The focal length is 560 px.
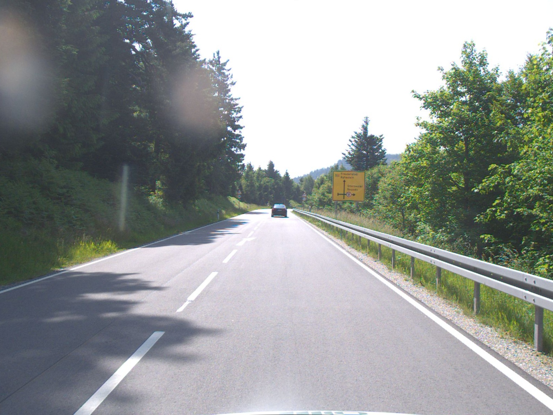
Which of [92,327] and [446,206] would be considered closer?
[92,327]

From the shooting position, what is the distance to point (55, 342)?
620cm

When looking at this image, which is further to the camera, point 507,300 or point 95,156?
point 95,156

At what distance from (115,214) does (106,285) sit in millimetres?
17016

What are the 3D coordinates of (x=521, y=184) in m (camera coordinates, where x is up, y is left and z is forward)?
(0.77, -8.49, 19.06)

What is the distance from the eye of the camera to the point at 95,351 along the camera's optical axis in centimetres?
570

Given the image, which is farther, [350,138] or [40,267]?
[350,138]

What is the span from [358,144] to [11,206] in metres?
57.3

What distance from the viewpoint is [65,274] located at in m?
12.6

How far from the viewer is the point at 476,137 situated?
24.2 meters

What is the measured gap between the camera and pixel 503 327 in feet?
22.8

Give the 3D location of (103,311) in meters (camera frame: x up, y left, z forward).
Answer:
(-1.40, 2.43, 7.95)

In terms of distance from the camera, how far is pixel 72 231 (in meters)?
20.0

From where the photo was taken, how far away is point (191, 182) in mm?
49604

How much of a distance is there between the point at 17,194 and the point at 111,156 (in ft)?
59.3

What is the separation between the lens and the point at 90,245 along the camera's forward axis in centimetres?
1784

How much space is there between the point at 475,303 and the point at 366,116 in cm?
6700

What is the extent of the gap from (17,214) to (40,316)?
12.5 meters

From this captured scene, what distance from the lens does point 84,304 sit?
8565mm

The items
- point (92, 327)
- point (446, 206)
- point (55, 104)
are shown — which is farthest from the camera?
point (446, 206)

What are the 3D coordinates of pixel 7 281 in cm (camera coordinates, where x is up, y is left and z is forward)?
(-148, 567, 1195)

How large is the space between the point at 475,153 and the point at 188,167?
963 inches

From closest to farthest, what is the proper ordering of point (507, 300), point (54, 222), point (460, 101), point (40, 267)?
1. point (507, 300)
2. point (40, 267)
3. point (54, 222)
4. point (460, 101)
